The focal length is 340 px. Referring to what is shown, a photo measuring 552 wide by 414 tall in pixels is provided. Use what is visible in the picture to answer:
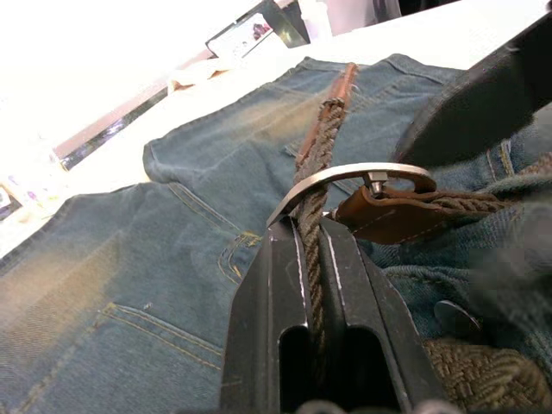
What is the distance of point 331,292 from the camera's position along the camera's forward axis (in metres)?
0.065

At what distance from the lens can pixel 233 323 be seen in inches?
2.47

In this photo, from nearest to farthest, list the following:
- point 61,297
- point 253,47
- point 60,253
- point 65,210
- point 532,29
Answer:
point 532,29
point 61,297
point 60,253
point 65,210
point 253,47

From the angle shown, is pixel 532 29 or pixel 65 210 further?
pixel 65 210

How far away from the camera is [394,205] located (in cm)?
10.2

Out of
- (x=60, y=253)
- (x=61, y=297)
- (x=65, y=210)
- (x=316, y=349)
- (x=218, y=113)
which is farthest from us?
(x=218, y=113)

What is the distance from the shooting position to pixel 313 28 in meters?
0.943

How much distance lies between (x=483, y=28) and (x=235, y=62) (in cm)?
43.3

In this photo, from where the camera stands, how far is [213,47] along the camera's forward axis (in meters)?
0.777

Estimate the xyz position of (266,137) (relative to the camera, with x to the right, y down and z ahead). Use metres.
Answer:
(-0.008, -0.067, 0.332)

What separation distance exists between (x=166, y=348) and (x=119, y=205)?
18.0cm

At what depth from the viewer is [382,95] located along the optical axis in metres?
0.319

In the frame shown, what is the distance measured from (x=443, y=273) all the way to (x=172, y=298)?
0.513ft

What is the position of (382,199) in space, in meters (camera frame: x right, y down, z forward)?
(0.032, -0.002, 0.102)

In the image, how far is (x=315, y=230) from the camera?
0.268ft

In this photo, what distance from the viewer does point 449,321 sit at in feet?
0.380

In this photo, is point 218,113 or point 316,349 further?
point 218,113

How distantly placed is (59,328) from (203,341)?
119mm

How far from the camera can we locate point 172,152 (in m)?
0.384

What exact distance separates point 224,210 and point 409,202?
0.561 ft

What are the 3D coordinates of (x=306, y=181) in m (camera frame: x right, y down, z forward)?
(0.008, -0.006, 0.086)

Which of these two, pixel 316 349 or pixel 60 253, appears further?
pixel 60 253

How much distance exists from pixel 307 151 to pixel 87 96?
0.729 m
